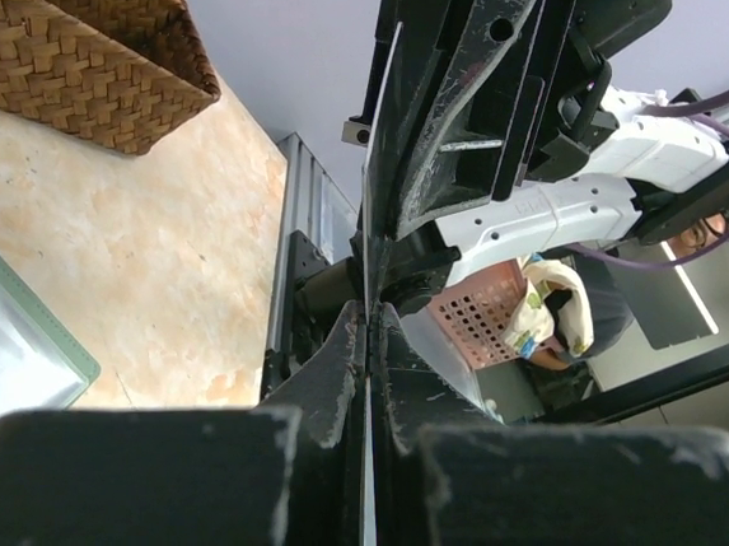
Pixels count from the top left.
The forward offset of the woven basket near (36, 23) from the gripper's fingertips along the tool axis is 17.2cm.
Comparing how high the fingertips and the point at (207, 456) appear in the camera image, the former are higher.
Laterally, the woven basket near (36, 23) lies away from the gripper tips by 16.4cm left.
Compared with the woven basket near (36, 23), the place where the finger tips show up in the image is lower.
